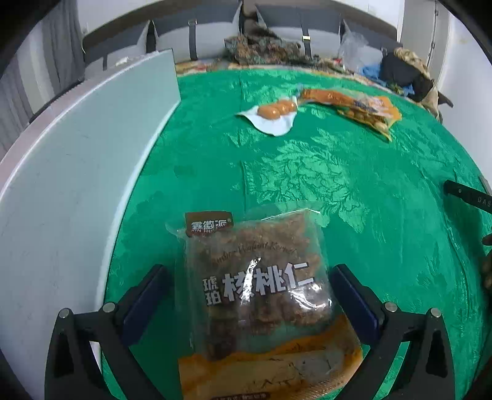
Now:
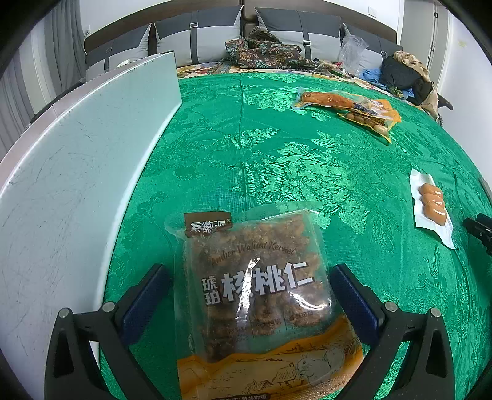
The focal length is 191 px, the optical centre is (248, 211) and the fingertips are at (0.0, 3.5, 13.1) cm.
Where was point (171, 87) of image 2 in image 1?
[169, 85]
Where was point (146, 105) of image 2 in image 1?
[142, 101]
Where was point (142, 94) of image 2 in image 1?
[138, 91]
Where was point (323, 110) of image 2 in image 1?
[323, 107]
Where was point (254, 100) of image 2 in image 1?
[253, 97]
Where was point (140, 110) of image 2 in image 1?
[136, 107]
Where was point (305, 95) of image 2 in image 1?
[304, 92]
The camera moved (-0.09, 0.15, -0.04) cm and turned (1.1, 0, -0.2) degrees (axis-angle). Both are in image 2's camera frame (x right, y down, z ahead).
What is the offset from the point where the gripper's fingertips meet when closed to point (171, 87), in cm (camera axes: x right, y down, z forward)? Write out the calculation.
In image 1: (169, 85)
Lens distortion: too large to triangulate
Depth ≈ 22.0 cm
Right of the camera ≈ -11.4 cm
Down from the camera ≈ -18.2 cm
Offset = (right, down, depth) - fingertips = (-11.4, -18.2, 22.0) - (0.0, 3.5, 13.1) = (-11.4, -21.7, 8.9) cm
Between the fingers? no
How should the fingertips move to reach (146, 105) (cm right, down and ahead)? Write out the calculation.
In image 1: (142, 101)
Lens distortion: too large to triangulate
Depth ≈ 16.3 cm
Right of the camera ≈ -11.3 cm
Down from the camera ≈ -11.7 cm
Offset = (right, down, depth) - fingertips = (-11.3, -11.7, 16.3) - (0.0, 3.5, 13.1) = (-11.3, -15.2, 3.2) cm
Between the fingers? no
